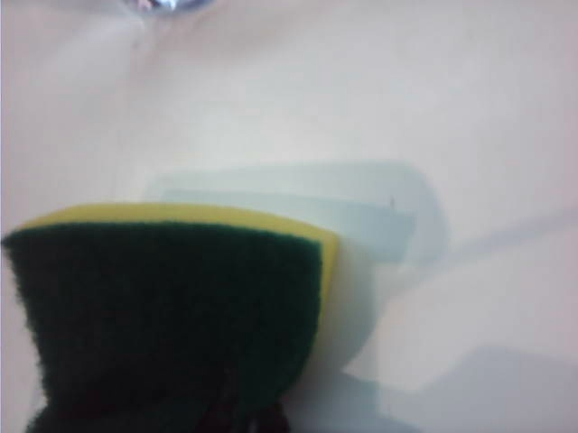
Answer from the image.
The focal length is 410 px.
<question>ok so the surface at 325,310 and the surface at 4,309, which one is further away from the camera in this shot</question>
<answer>The surface at 4,309 is further away.</answer>
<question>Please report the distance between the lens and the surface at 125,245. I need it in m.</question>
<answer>I'd estimate 0.129 m.</answer>
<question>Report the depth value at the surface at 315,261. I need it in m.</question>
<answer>0.109 m.</answer>
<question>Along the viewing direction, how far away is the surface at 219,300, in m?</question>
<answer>Somewhere near 0.112 m.</answer>
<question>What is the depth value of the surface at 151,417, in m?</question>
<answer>That's 0.121 m.</answer>
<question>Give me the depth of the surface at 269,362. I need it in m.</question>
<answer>I'd estimate 0.109 m.</answer>
